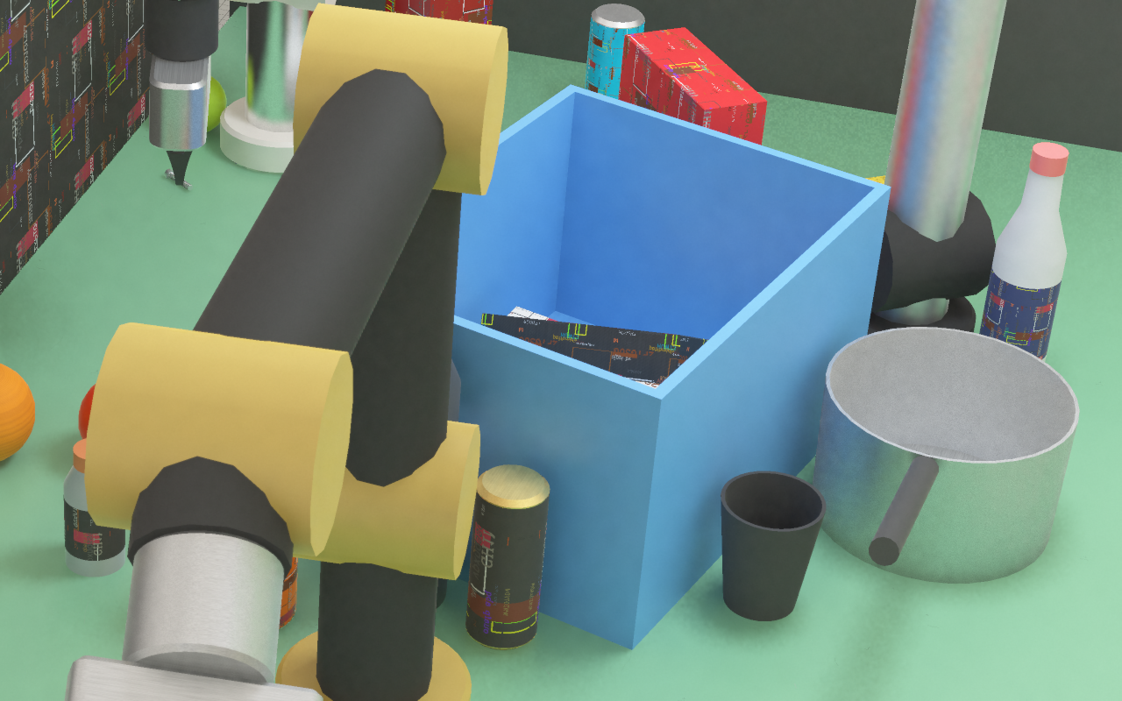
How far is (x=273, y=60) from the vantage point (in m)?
2.508

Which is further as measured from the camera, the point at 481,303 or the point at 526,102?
the point at 526,102

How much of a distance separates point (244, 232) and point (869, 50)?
71.0cm

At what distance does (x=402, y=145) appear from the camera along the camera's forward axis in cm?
150.9

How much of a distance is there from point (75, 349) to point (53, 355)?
0.067 ft

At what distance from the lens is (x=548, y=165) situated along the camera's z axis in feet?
7.379

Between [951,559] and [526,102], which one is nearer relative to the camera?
[951,559]

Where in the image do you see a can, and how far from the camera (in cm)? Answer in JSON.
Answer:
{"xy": [507, 556], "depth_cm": 189.2}

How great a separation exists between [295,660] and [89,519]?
209 millimetres

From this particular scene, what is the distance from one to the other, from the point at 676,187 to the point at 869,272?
186 millimetres

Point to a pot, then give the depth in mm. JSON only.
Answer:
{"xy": [951, 419], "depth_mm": 2202}

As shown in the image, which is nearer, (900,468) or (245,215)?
(900,468)

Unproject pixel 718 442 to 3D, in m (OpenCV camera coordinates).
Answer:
(0.117, 0.068, 1.973)

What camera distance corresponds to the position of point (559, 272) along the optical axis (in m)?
2.340

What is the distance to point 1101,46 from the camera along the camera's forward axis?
8.804 feet

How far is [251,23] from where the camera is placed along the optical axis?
2.504 meters

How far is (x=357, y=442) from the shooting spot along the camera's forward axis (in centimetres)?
170.0

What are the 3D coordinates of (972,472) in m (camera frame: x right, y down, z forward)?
(0.311, 0.093, 2.000)

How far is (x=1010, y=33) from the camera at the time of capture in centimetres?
269.8
